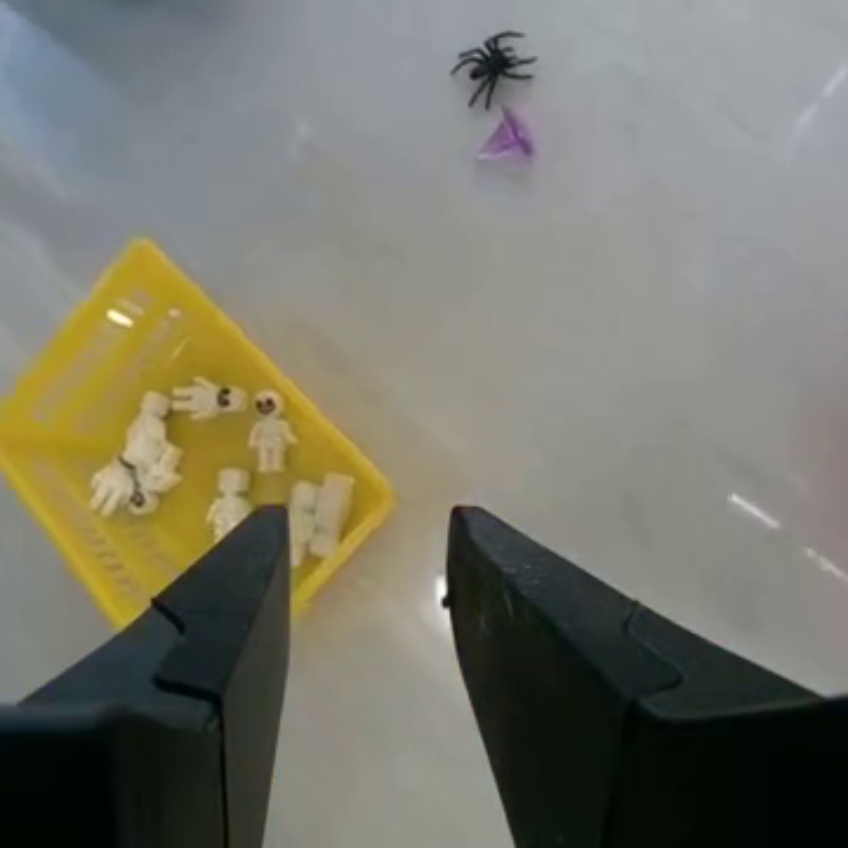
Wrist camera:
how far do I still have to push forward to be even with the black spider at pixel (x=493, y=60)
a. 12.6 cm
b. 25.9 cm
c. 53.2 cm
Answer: b
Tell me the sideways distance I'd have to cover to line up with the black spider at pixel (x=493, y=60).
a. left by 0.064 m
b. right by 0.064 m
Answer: b
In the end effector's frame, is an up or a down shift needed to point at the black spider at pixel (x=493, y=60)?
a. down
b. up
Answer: b
